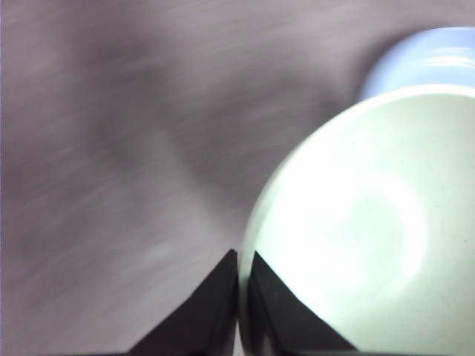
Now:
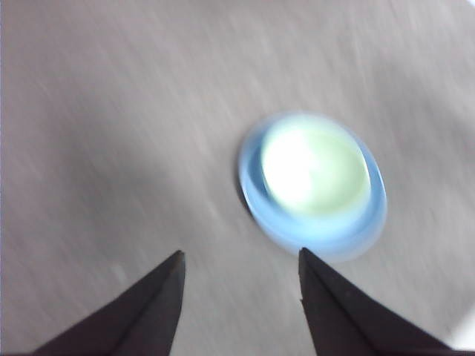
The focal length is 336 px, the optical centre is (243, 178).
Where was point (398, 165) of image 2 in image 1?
out of view
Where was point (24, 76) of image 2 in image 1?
out of view
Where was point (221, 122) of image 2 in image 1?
[342, 21]
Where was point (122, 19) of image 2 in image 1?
out of view
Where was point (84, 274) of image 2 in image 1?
[115, 241]
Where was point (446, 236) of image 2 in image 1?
out of view
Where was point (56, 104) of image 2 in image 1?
out of view
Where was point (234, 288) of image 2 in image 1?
hidden
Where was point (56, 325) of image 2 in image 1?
[68, 312]
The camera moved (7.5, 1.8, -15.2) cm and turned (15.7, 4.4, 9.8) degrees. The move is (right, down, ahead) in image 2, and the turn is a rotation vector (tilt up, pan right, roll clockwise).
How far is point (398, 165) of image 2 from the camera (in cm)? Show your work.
Match in image 1: out of view, so can't triangulate
Depth by eye: about 51.8 cm
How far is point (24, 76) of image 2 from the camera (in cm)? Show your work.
Match in image 1: out of view, so can't triangulate
Depth by eye: about 43.2 cm
